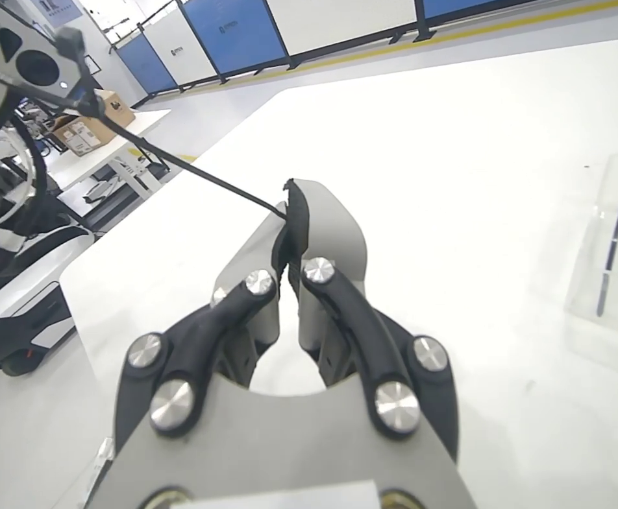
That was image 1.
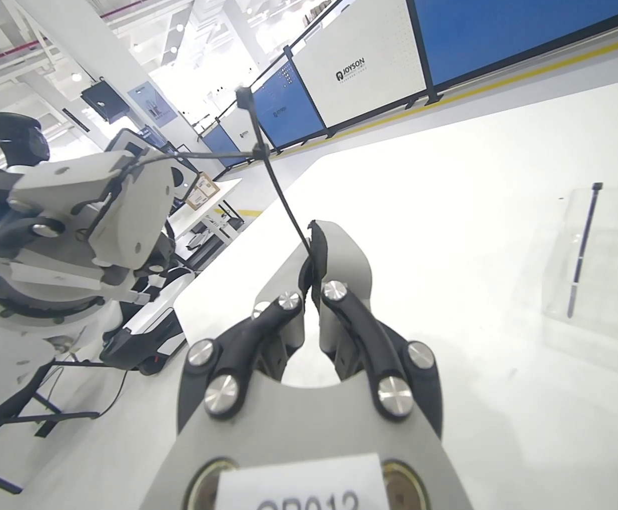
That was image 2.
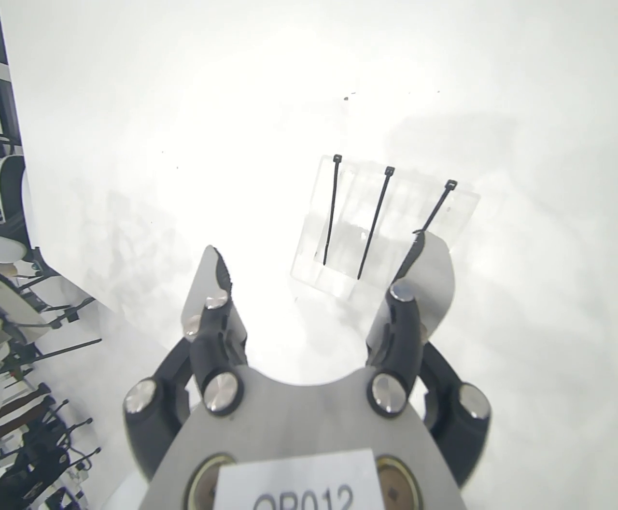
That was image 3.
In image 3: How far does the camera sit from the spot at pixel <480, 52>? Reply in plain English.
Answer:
Seen from the camera, the spot at pixel <480, 52> lies at a depth of 0.123 m.
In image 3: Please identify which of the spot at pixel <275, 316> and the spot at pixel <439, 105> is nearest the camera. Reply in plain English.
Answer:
Between the spot at pixel <275, 316> and the spot at pixel <439, 105>, the lens is nearest to the spot at pixel <439, 105>.
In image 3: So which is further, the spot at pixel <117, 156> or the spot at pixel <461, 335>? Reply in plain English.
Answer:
Measured from the camera, the farther of the spot at pixel <117, 156> and the spot at pixel <461, 335> is the spot at pixel <117, 156>.
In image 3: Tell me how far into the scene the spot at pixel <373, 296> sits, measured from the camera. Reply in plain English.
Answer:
Seen from the camera, the spot at pixel <373, 296> lies at a depth of 0.180 m.
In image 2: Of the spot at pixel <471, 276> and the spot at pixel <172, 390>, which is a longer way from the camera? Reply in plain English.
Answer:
For the spot at pixel <471, 276> versus the spot at pixel <172, 390>, the deeper object is the spot at pixel <172, 390>.
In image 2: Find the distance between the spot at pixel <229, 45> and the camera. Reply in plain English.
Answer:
The camera is separated from the spot at pixel <229, 45> by 3.874 m.
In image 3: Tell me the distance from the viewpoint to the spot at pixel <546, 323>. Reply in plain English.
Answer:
The camera sees the spot at pixel <546, 323> at a depth of 0.140 m.
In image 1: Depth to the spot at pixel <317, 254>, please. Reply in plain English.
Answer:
The spot at pixel <317, 254> has a depth from the camera of 0.092 m.
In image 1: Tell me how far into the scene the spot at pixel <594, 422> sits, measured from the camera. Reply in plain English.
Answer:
From the lens, the spot at pixel <594, 422> is about 0.149 m away.
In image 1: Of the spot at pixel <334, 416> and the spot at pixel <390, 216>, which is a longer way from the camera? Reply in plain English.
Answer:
Of the spot at pixel <334, 416> and the spot at pixel <390, 216>, the one sitting further away is the spot at pixel <390, 216>.
